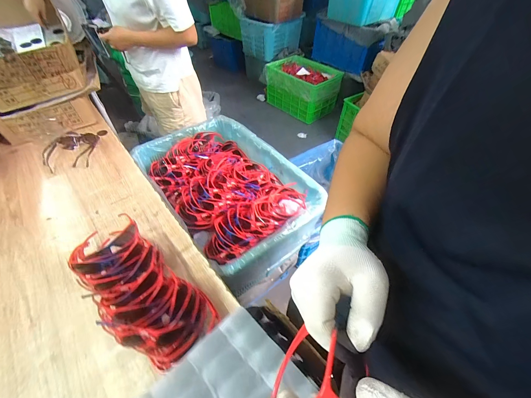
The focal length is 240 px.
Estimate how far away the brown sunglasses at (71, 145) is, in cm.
80.5
